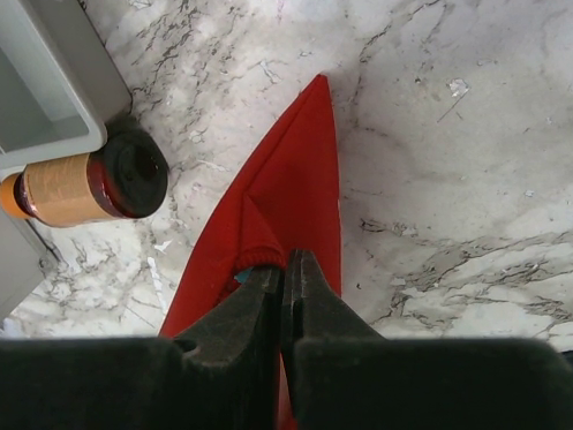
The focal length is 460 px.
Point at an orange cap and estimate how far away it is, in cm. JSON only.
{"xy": [8, 202], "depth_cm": 25.7}
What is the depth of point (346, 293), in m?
0.272
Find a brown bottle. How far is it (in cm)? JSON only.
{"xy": [118, 181], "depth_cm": 21.7}
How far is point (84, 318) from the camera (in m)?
0.398
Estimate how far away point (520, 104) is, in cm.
17.5
